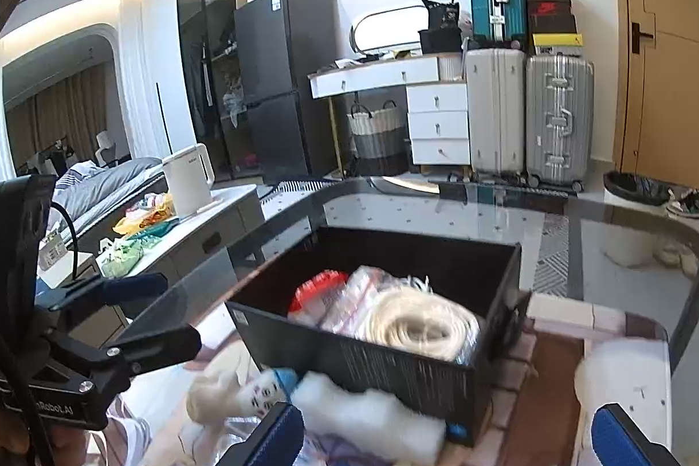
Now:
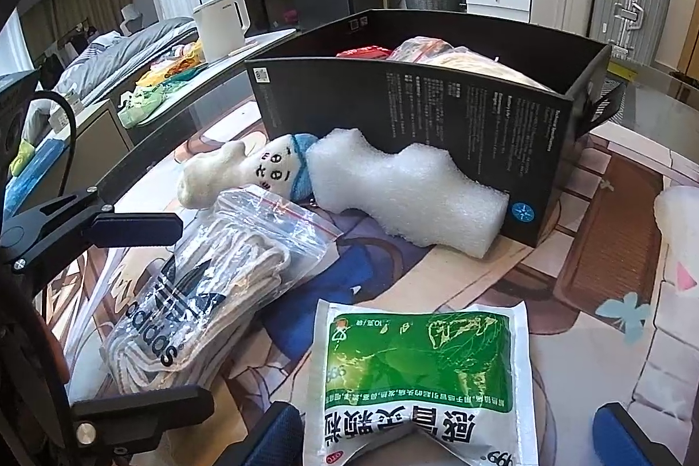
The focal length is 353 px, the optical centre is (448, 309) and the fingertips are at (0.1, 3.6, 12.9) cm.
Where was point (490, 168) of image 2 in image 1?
[427, 405]
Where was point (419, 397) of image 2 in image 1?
out of view
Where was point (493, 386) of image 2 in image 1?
out of view
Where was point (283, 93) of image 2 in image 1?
[261, 335]
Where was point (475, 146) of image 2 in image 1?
[413, 391]
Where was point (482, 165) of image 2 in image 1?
[422, 403]
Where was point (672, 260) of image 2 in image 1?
[590, 426]
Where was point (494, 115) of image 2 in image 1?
[421, 375]
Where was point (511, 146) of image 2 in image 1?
[438, 393]
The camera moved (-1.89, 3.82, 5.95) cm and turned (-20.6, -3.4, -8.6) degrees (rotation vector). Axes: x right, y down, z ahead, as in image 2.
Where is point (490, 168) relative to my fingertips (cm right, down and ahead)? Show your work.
In image 1: (427, 405)
Lens distortion: too large to triangulate
Estimated depth ≈ 13.1 cm
Right of the camera ≈ 1.6 cm
Down from the camera ≈ -5.5 cm
From the fingertips = (right, down, depth) - fingertips = (1.6, -5.5, 13.1) - (0.1, 3.6, 12.9) = (1.5, -9.1, 0.2) cm
Between the fingers? no
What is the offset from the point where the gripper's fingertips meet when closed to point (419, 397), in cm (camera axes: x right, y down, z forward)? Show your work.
In image 1: out of view, so can't triangulate
Estimated depth ≈ 10.5 cm
Right of the camera = (x - centre x) · depth / focal length = (419 - 448) · 10.5 / 353 = -0.9 cm
Down from the camera = (y - centre y) · depth / focal length = (397 - 309) · 10.5 / 353 = 2.6 cm
From the fingertips = (right, down, depth) - fingertips = (-0.9, 2.6, 10.5) - (0.1, 3.6, 12.9) = (-1.0, -1.0, -2.4) cm
Between the fingers? maybe
